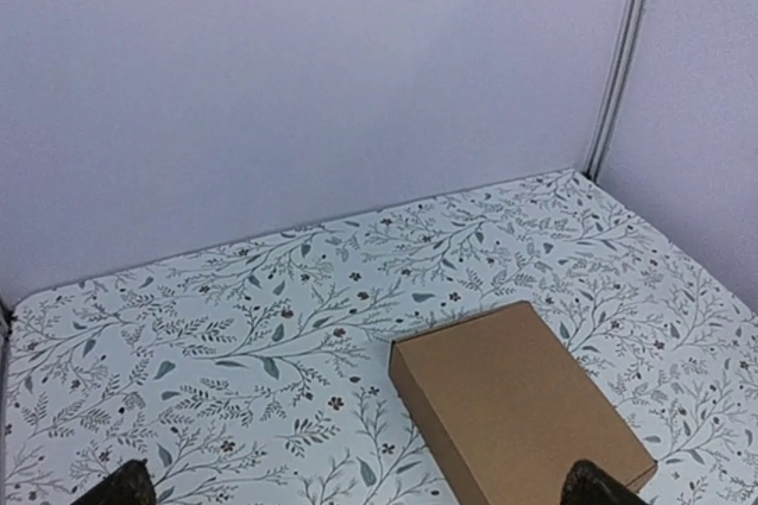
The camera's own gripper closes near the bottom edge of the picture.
**Question:** Along the direction of approach, how far does the cardboard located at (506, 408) lie ahead of the tips, in mm?
**Answer:** roughly 271 millimetres

**Question:** How far does the cardboard sit to either side of the jaws, in mm?
**Answer:** right: 146 millimetres

